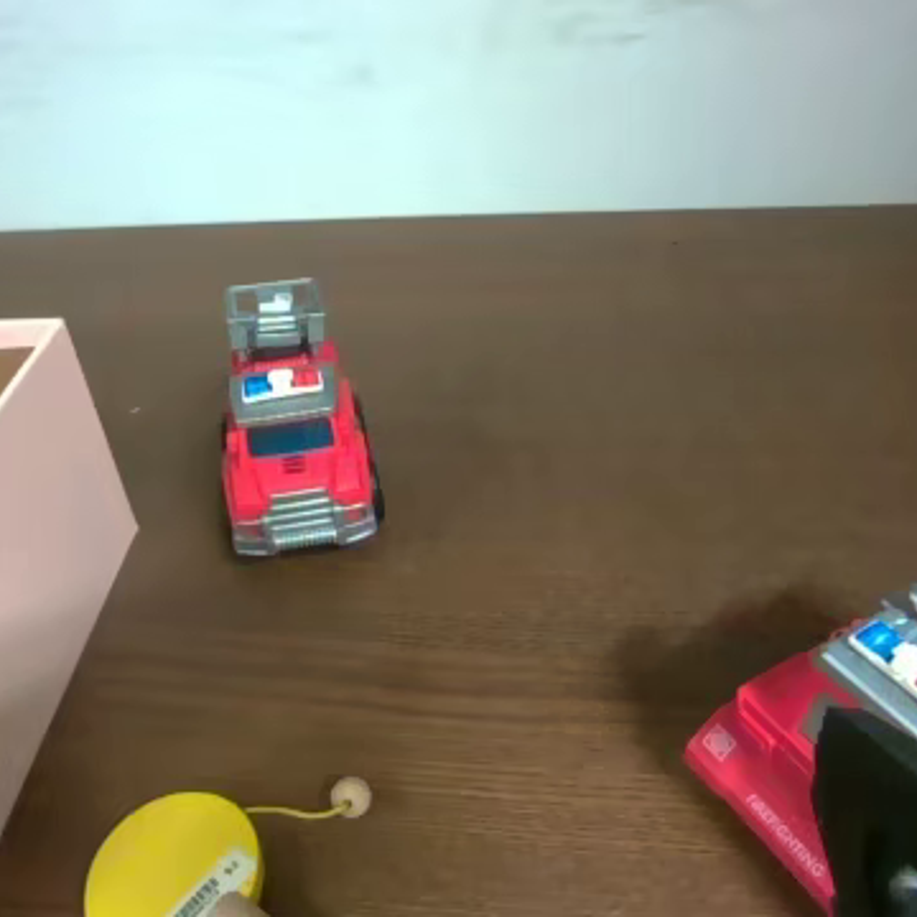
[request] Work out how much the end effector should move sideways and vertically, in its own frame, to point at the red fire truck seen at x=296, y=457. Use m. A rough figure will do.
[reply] Shift 0.03 m to the left and 0.06 m down.
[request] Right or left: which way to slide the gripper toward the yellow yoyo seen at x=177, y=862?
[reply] From what I can see, left.
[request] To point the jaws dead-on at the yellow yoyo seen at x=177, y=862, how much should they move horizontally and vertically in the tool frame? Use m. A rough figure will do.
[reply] To center the yellow yoyo seen at x=177, y=862 on the tool axis, the gripper moves 0.06 m to the left and 0.13 m down.
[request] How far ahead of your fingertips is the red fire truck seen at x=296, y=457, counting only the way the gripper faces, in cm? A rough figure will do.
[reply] 22 cm in the pointing direction.
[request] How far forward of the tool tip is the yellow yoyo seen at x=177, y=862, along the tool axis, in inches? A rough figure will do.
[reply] Something like 4 in.
